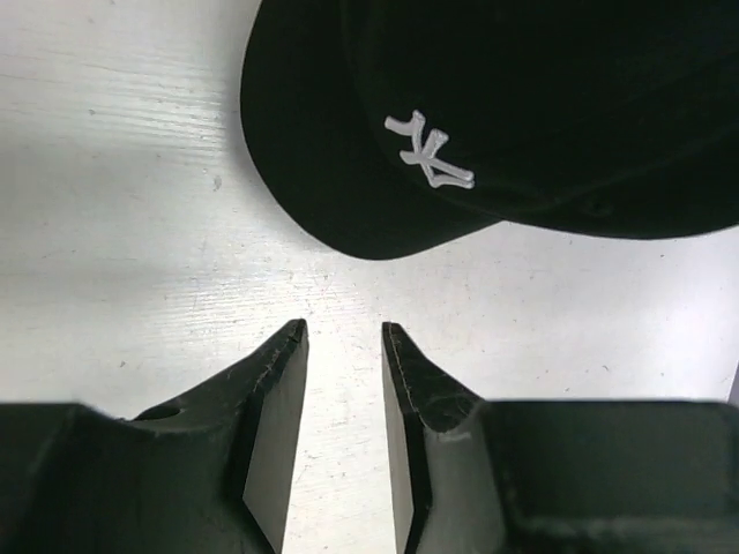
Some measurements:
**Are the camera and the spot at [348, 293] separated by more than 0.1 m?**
yep

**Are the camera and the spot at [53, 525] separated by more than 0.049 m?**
nope

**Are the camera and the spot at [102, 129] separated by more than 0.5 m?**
nope

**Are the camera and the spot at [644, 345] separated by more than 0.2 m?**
yep

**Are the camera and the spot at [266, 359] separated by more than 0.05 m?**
yep

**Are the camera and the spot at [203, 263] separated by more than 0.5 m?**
nope

